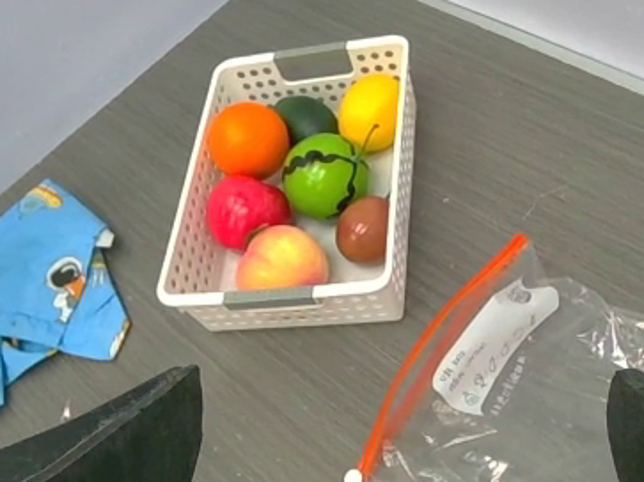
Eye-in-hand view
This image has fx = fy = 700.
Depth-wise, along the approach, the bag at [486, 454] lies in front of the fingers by 18 cm.
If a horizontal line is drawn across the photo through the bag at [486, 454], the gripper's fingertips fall above it.
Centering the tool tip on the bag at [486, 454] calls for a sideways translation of 6 cm to the right.
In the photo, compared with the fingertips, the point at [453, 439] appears lower.
